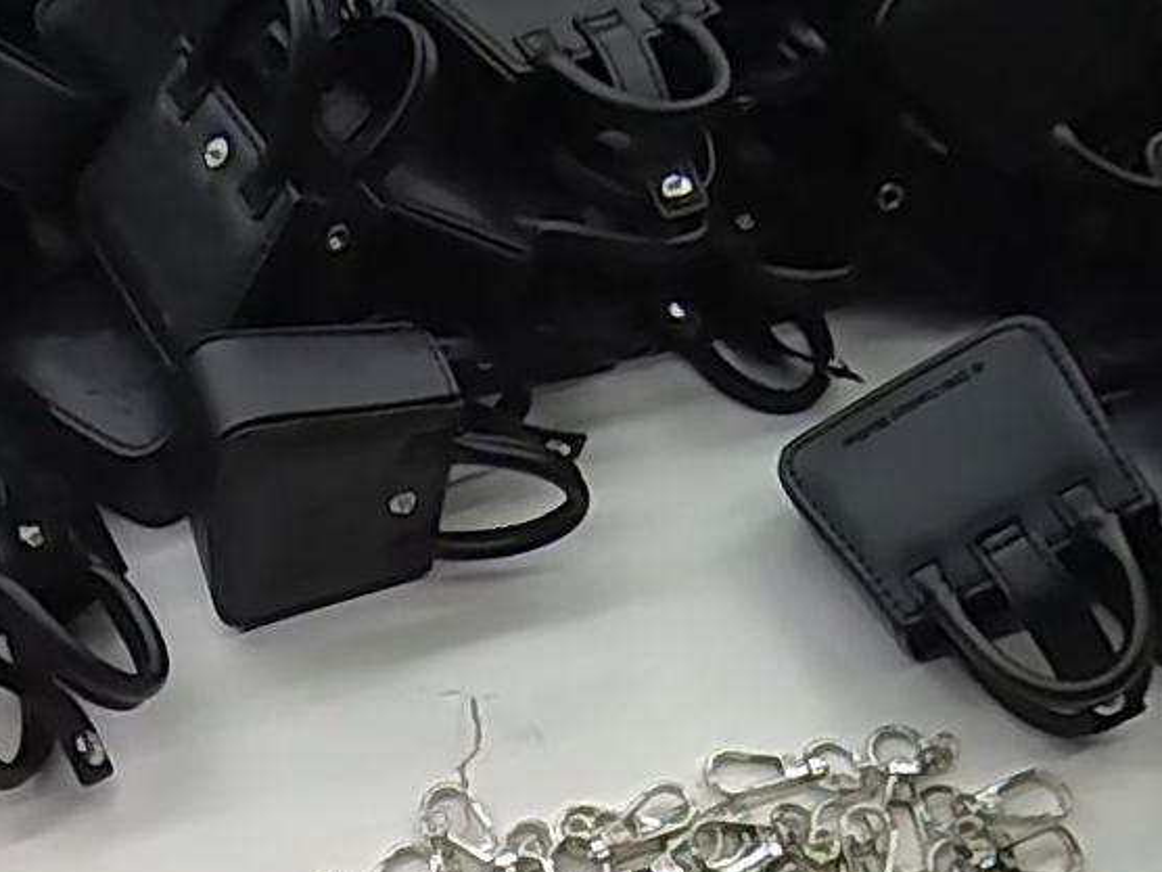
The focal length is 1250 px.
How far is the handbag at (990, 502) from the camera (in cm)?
31.9
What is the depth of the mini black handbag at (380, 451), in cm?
32.6
